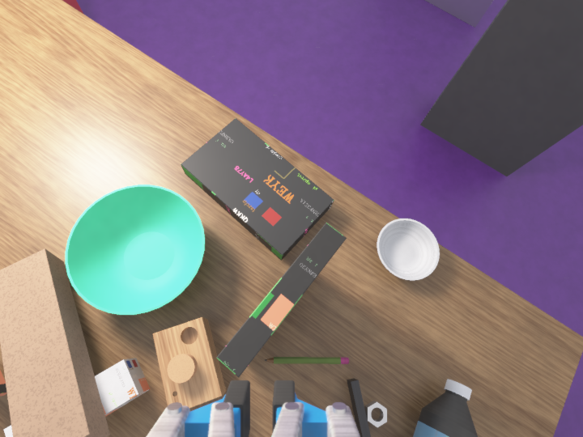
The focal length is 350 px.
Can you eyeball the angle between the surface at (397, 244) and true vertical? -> ~90°
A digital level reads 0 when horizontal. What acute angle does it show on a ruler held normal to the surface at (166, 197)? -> ~22°
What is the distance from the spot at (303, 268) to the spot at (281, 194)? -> ~219 mm
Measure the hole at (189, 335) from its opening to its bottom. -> ~11 mm
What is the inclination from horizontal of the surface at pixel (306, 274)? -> ~0°
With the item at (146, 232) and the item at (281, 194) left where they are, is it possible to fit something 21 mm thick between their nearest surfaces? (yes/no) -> yes
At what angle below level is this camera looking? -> ~70°
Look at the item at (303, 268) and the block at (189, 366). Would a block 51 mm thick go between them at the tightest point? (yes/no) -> no
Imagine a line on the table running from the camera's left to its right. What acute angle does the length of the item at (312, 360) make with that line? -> ~0°
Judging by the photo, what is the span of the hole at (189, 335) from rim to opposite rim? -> ~21 mm
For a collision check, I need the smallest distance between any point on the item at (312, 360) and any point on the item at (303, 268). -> ~13 mm
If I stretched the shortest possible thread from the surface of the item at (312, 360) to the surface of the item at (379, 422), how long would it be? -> ~56 mm
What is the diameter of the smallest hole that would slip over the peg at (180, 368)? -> ~31 mm
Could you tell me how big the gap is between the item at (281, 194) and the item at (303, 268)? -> ~30 mm
